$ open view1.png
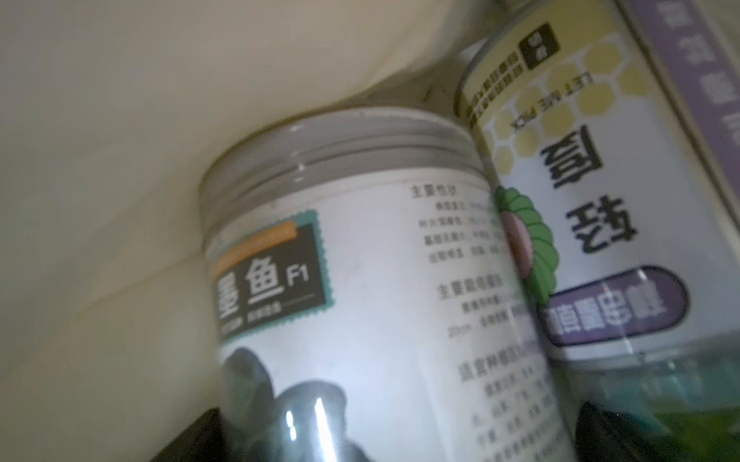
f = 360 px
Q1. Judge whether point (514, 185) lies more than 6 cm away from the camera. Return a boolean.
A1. true

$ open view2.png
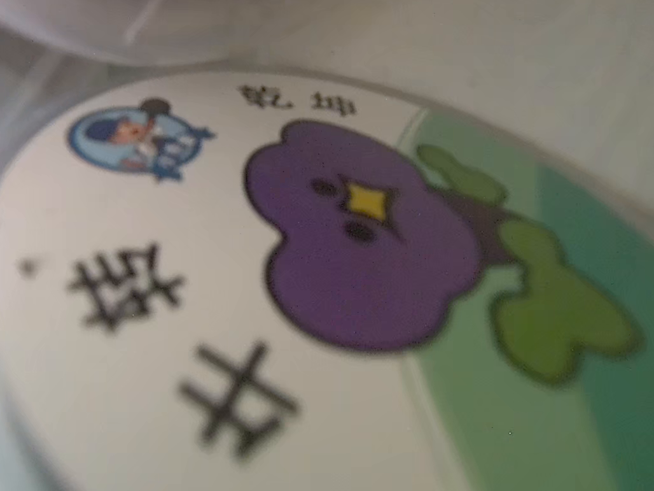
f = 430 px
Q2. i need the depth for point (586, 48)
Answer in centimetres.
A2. approx. 7.2 cm

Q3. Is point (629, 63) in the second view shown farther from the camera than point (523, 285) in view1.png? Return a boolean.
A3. false

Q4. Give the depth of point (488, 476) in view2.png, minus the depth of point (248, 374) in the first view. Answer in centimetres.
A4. -2.7 cm

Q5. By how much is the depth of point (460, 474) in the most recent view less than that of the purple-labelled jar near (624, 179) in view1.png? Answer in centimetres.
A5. 2.3 cm

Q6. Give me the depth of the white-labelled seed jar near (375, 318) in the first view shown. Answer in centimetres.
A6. approx. 7.3 cm

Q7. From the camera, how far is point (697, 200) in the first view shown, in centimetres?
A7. approx. 6.8 cm

